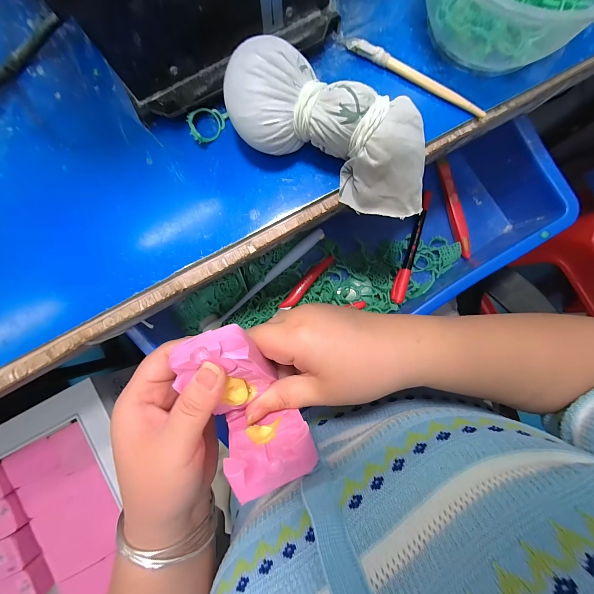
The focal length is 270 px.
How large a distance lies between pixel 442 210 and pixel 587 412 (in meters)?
0.240

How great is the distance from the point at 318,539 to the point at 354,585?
23mm

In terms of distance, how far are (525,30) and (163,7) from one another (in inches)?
8.67

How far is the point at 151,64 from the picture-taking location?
0.560 feet

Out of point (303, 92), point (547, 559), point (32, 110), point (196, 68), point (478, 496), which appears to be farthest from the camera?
point (32, 110)

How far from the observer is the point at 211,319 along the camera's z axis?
1.050 ft

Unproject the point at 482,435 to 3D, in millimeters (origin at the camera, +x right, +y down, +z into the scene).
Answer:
(111, 82, 163)

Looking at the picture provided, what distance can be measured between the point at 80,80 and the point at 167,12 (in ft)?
0.363

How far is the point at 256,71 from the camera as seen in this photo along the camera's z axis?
0.505 feet

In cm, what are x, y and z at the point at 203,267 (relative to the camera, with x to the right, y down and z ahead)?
(-7.0, -2.2, 20.3)

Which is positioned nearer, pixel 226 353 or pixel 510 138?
pixel 226 353

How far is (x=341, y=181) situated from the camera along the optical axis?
195mm

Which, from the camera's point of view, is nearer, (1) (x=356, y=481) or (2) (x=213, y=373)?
(2) (x=213, y=373)

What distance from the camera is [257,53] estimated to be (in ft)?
0.502

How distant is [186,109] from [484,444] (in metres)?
0.285

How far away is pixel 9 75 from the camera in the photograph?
204 millimetres

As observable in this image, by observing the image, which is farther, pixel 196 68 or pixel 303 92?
pixel 196 68

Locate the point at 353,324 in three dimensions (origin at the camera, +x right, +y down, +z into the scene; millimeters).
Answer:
(36, 17, 174)

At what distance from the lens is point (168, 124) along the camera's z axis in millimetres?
206

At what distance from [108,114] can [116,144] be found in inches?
0.90

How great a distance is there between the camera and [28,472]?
15.12 inches

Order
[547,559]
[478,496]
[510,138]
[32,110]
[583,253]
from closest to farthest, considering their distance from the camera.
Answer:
[547,559] → [478,496] → [32,110] → [510,138] → [583,253]

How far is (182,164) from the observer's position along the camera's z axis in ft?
0.670
